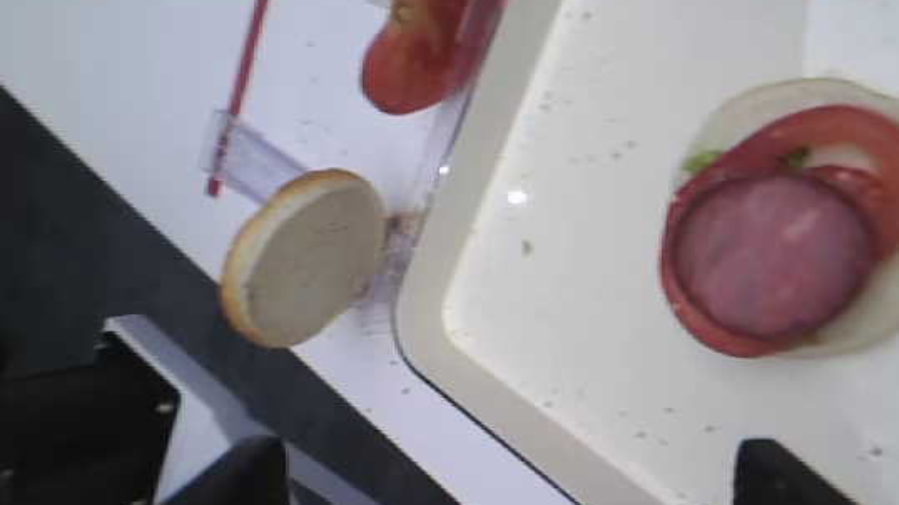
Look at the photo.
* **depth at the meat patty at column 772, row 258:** 255 mm
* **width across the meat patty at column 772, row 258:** 56 mm
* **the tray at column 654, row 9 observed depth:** 312 mm
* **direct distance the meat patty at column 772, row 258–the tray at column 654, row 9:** 115 mm
